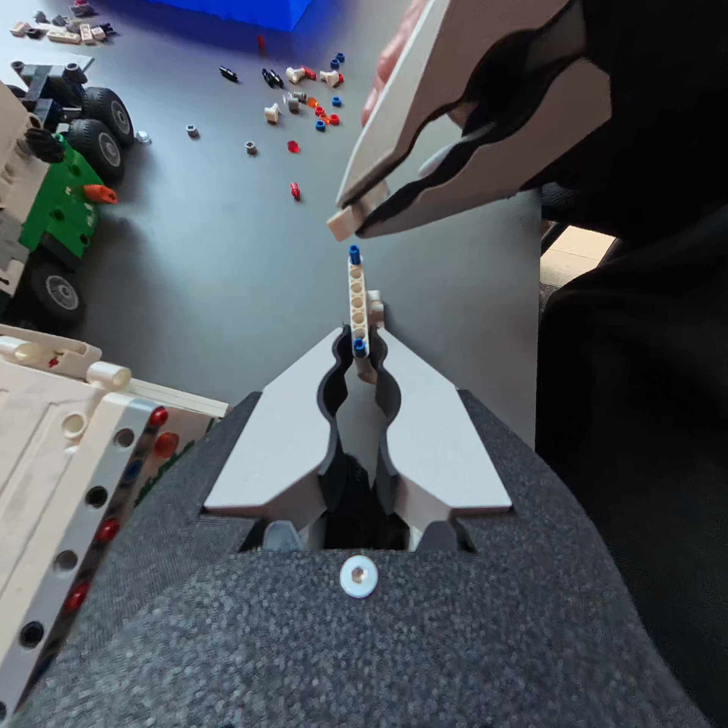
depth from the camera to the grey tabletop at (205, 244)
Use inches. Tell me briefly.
Looks like 7.6 inches.
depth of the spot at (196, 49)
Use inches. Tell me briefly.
Looks like 10.5 inches.
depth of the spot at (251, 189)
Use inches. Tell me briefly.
Looks like 8.3 inches.
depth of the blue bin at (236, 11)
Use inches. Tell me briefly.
Looks like 11.1 inches.
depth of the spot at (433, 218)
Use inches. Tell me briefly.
Looks like 4.7 inches.
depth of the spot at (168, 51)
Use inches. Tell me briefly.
Looks like 10.4 inches.
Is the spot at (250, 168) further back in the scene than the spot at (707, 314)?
yes
